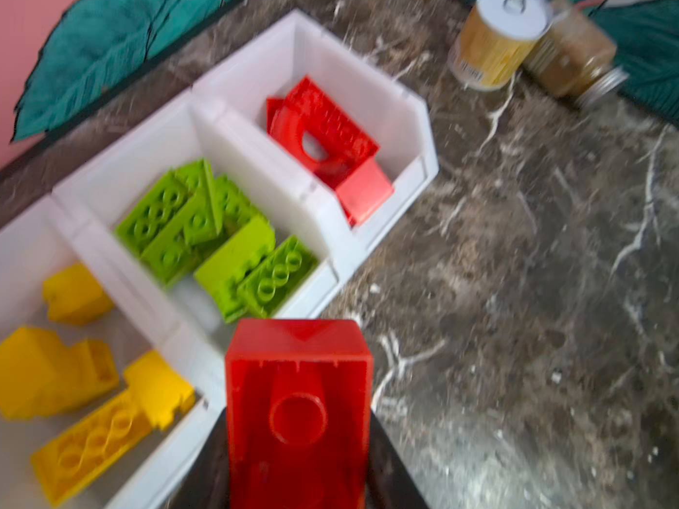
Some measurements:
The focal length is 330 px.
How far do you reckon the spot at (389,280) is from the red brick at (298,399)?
roughly 22.9 cm
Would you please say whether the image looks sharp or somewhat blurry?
Somewhat blurry
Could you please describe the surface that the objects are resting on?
A dark, marble-patterned surface with pale veins
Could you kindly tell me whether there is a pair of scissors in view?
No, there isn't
